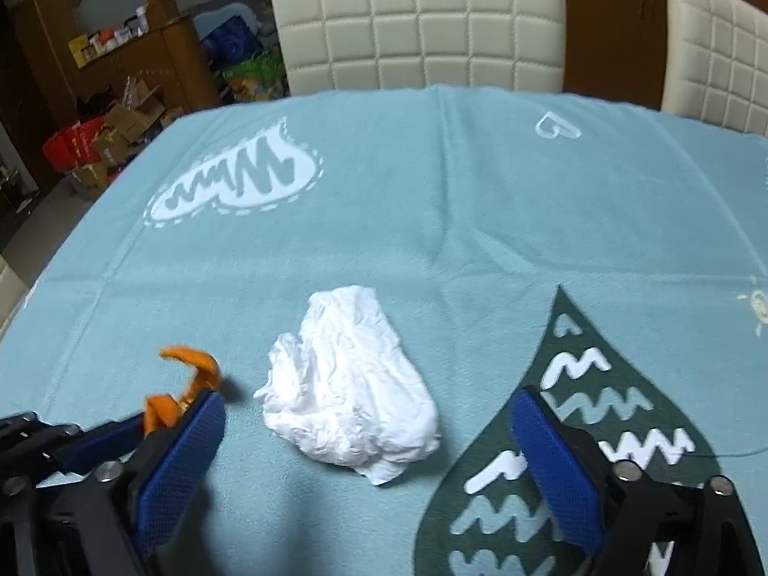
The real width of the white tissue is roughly 2 inches.
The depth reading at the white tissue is 5 inches.
